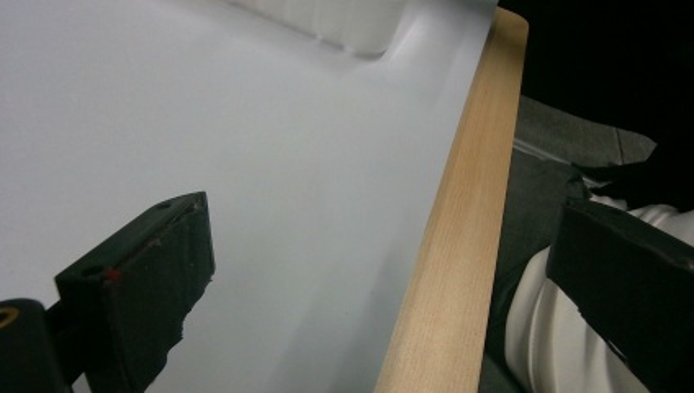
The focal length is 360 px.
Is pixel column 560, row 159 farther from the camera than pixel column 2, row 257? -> yes
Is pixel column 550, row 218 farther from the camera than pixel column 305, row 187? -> yes
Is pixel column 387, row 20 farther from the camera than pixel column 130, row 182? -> yes
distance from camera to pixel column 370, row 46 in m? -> around 0.278 m
